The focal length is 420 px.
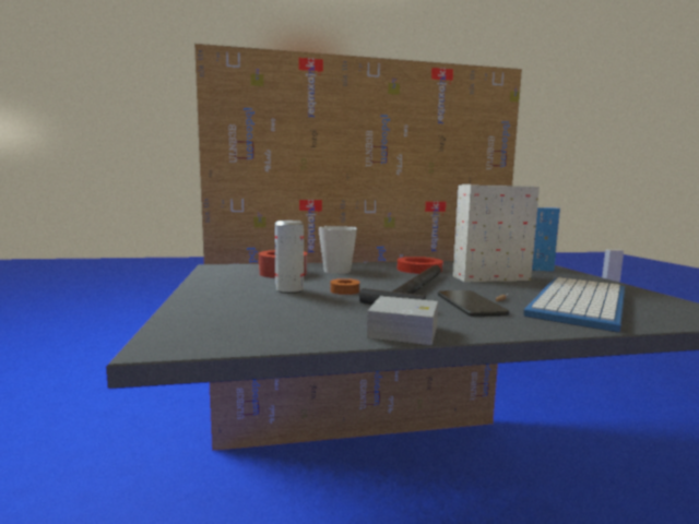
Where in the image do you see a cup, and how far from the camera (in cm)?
(338, 248), 97.1 cm

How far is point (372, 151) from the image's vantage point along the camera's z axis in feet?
4.18

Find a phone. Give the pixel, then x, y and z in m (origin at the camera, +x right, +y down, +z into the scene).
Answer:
(473, 304), at (0.209, 0.071, 0.711)

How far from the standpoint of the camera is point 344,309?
2.279ft

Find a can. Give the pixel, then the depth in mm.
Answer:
(289, 257), 777 mm

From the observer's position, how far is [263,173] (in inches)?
48.29

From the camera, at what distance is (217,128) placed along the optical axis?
3.881 feet

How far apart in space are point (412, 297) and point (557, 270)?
589mm

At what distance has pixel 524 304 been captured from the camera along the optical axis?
29.45 inches

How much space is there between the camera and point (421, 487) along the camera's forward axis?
3.906 ft

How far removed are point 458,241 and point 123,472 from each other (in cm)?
115.7

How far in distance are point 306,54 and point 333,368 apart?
995 millimetres

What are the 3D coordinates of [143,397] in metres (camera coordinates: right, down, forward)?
(-0.816, 0.539, 1.668)

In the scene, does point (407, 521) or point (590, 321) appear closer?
point (590, 321)

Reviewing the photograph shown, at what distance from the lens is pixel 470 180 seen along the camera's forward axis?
1349 mm

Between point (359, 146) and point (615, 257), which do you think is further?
point (615, 257)

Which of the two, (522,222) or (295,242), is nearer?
(295,242)

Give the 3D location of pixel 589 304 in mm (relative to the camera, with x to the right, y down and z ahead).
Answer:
(400, 70, 701)

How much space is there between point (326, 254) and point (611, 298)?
22.67 inches

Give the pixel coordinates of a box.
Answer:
(402,320)

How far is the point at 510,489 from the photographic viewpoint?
1.19 metres
